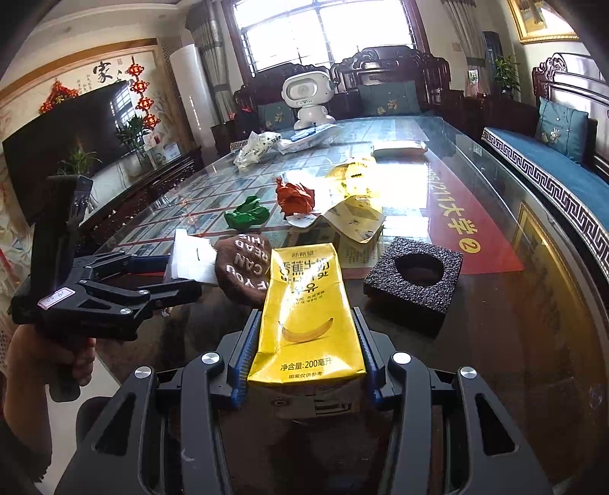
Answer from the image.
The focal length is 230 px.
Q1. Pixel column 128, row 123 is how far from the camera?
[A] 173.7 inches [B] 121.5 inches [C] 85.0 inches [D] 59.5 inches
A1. [D] 59.5 inches

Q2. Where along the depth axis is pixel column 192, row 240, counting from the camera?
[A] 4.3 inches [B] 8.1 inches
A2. [B] 8.1 inches

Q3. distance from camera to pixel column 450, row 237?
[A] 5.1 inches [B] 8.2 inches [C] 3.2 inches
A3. [B] 8.2 inches

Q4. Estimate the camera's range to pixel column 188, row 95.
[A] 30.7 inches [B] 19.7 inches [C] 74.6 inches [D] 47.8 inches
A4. [C] 74.6 inches

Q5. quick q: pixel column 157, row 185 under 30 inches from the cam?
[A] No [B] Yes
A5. [A] No

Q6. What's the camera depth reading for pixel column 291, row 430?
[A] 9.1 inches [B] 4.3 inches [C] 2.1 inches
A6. [B] 4.3 inches

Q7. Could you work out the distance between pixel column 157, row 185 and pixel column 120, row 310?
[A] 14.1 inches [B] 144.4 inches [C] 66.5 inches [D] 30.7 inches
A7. [C] 66.5 inches

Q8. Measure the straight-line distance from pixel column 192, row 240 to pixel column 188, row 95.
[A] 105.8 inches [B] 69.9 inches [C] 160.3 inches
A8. [A] 105.8 inches

